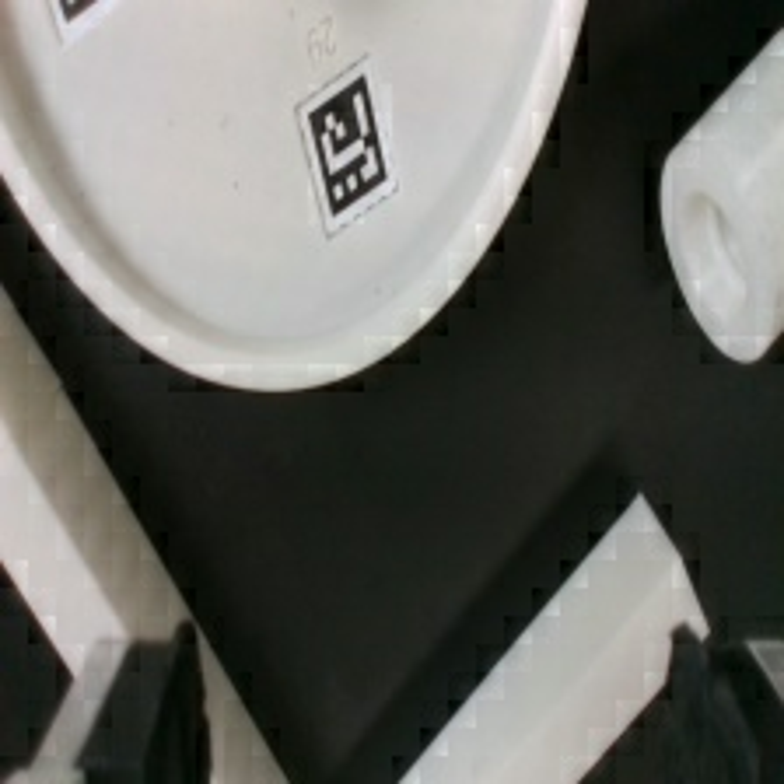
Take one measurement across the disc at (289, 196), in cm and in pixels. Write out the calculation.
True span: about 15.4 cm
Edges: (15, 196), (516, 196)
Apparent span = 516 - 15 = 501 px
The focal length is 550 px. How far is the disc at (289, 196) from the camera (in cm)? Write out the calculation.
Depth = focal length * true span / apparent span = 550 * 15.4 / 501 = 16.9 cm
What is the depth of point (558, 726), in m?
0.194
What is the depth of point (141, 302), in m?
0.178
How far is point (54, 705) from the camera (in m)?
0.214
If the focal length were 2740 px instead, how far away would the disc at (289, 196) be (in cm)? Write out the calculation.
Depth = focal length * true span / apparent span = 2740 * 15.4 / 501 = 84.2 cm
